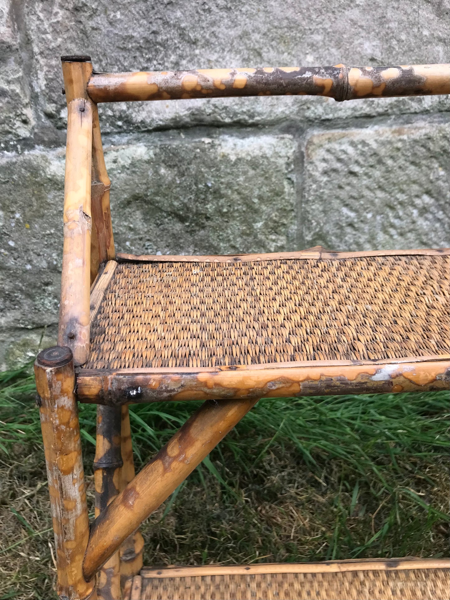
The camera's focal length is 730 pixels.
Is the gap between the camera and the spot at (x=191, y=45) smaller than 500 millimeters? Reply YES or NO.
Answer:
NO
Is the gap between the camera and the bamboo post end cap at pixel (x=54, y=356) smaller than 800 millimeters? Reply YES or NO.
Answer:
YES
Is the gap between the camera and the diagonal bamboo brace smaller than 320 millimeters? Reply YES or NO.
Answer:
NO
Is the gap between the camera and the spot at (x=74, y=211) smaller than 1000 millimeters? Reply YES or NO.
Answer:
YES
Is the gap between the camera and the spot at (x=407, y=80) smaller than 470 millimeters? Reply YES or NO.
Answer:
NO
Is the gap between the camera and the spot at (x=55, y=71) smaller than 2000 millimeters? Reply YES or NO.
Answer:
YES
